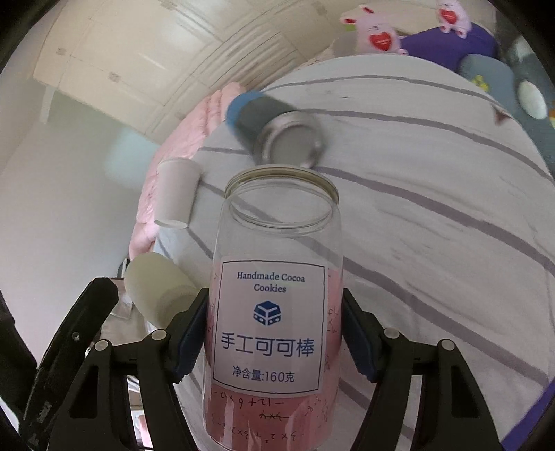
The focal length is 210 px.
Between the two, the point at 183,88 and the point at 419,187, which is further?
the point at 183,88

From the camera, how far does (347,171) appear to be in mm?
156

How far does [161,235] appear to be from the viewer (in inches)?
14.13

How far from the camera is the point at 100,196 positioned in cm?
204.5

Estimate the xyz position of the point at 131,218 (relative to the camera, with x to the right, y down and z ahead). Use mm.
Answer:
(-1887, -258, 2384)

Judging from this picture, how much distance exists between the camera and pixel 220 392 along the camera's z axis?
0.07m

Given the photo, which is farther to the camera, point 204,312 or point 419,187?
point 419,187

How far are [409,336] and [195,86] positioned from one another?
205.9 cm

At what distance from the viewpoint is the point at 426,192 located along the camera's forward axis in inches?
4.36

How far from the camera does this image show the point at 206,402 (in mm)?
69

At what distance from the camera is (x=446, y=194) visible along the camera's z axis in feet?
0.33

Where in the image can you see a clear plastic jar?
[278,287]

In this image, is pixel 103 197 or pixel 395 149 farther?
pixel 103 197

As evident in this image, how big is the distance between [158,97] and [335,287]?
2134mm

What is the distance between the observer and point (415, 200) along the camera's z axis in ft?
0.38

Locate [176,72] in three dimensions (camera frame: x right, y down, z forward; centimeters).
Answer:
(-81.8, -139.3, 125.9)

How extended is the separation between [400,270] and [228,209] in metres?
0.10

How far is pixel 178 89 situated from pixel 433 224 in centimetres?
206.4
